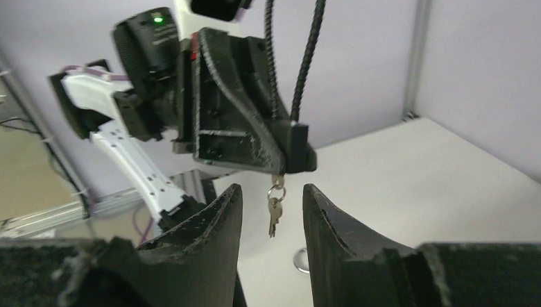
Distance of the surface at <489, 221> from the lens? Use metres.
It's roughly 0.601 metres from the lens.

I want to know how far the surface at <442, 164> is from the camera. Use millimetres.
It's 758 millimetres away.

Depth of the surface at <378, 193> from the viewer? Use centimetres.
About 70.1 centimetres.

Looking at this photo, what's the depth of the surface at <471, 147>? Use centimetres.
Close to 79.5 centimetres.

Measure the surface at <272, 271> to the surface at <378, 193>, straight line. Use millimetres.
Estimated: 311 millimetres.

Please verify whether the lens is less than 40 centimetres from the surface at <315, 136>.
no

